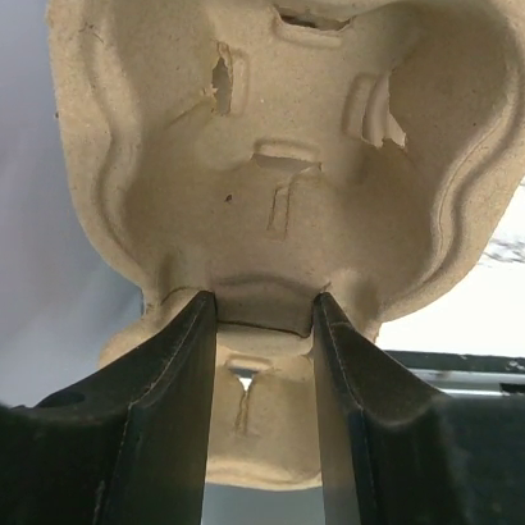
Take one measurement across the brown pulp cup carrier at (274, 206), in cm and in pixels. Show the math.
Physical span ≈ 10.2 cm
Edges: (74, 206), (506, 206)
Apparent span = 506 − 74 = 432 px
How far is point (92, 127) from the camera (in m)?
0.107
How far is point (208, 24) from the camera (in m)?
0.128
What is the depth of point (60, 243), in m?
0.267
